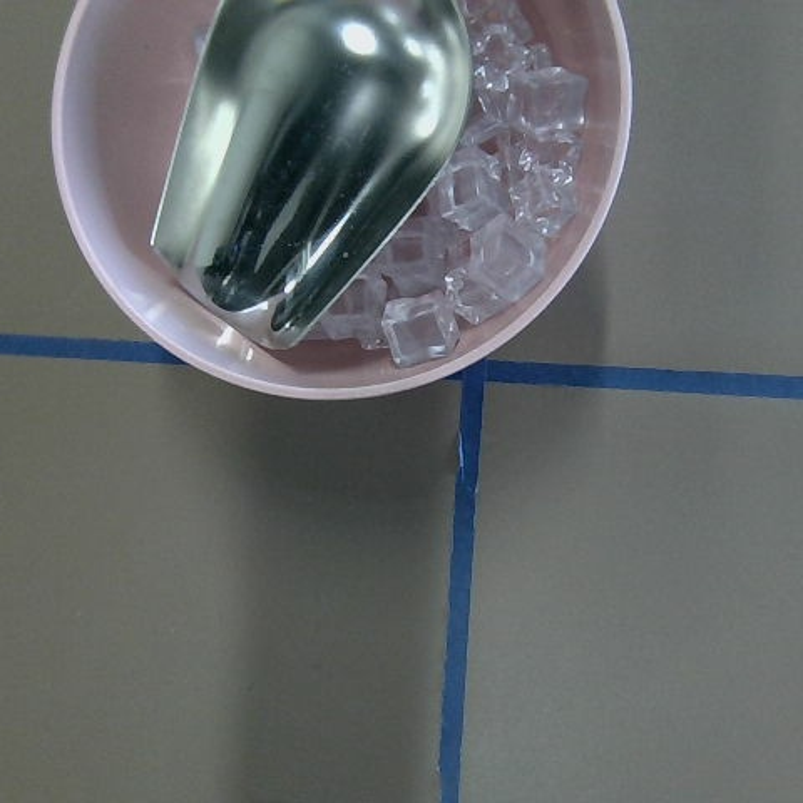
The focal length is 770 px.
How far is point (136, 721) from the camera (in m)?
0.356
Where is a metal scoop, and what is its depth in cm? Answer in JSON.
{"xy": [327, 112], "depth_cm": 27.5}
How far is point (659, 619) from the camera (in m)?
0.339
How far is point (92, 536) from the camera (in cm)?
36.2
